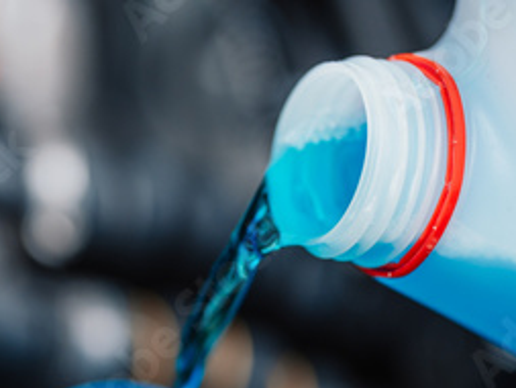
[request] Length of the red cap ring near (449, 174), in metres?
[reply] 0.040 m
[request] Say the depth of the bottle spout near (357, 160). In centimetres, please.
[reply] 32.2 cm
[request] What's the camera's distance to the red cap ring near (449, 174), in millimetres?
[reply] 299 mm
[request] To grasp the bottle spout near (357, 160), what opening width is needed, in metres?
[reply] 0.041 m
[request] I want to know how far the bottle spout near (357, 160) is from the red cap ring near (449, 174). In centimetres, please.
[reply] 2.9 cm
